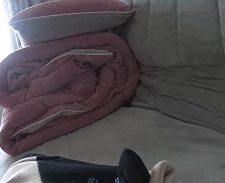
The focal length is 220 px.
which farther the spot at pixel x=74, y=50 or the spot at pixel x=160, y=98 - the spot at pixel x=74, y=50
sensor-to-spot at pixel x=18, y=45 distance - 207 centimeters
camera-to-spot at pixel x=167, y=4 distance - 52 centimeters
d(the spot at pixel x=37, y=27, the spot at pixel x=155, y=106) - 42 centimeters
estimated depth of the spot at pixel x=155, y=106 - 58 centimeters
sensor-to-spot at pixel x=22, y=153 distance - 61 centimeters
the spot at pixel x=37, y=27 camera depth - 62 centimeters
